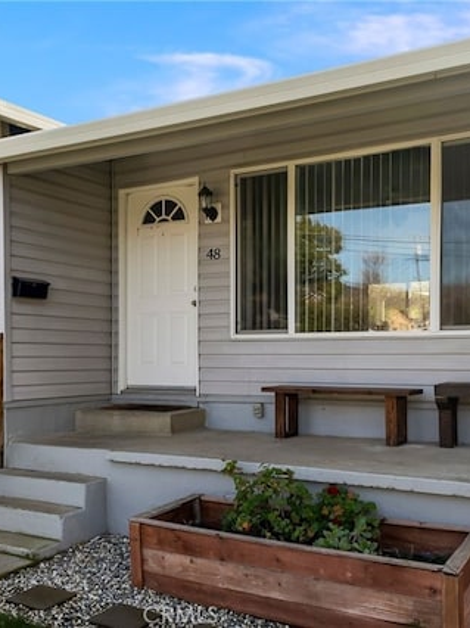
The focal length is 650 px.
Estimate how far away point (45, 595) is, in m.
3.18
